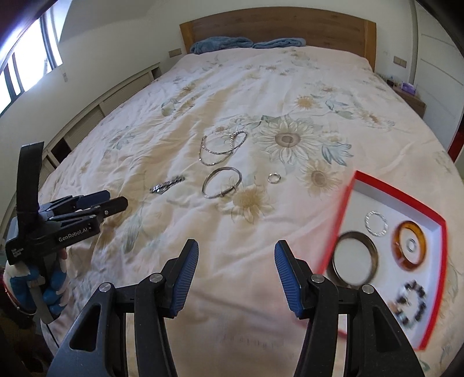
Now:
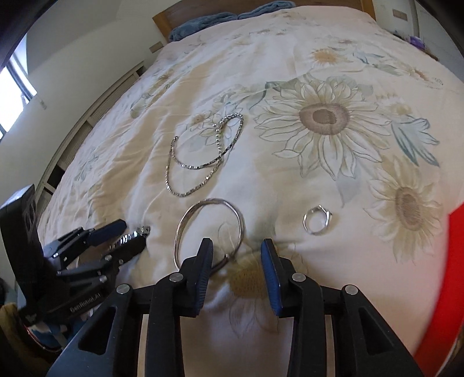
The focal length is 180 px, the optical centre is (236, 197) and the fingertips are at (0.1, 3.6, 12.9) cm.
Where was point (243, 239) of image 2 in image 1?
[240, 181]
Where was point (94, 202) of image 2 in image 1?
[142, 159]
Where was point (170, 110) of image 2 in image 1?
[201, 118]
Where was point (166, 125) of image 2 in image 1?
[198, 127]
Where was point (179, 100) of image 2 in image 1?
[207, 114]
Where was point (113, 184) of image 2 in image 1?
[159, 152]
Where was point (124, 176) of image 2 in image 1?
[167, 150]
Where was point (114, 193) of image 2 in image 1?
[159, 157]
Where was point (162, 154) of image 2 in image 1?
[196, 143]
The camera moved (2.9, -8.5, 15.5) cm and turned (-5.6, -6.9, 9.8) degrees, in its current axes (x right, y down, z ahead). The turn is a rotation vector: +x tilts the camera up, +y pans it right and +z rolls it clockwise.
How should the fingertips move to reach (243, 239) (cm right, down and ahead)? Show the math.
Match in image 1: (240, 181)
Lens distortion: small
Without the rotation = (240, 181) rotated by (5.6, 6.9, -9.8) degrees = (258, 161)
Parallax in y = 161 - 239 = -78 px
Pixels from centre = 161 - 197 = -36 px
Depth = (focal length × move down - pixels from centre × move ahead) / parallax = (180 × (-8.5) - (-36) × 15.5) / (-78) = (-1530 - (-558)) / (-78) = -972 / (-78) = 12.5 cm
Right of the camera = (x - centre x) × depth / focal length = (243 - 236) × 12.5 / 180 = 0.5 cm
Down from the camera = (y - centre y) × depth / focal length = (239 - 197) × 12.5 / 180 = 2.9 cm
Offset = (right, down, depth) - fingertips = (0.5, 2.9, 12.5) - (0.1, 3.6, 12.9) = (0.4, -0.7, -0.4) cm
Would closing now pinch that exact spot? yes
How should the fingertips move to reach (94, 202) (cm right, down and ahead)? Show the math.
Match in image 1: (142, 159)
Lens distortion: too large to triangulate
Depth ≈ 20.6 cm
Right of the camera ≈ -21.0 cm
Down from the camera ≈ 0.7 cm
Offset = (right, down, depth) - fingertips = (-21.0, 0.7, 20.6) - (0.1, 3.6, 12.9) = (-21.1, -2.9, 7.7) cm
Would closing now pinch that exact spot? no
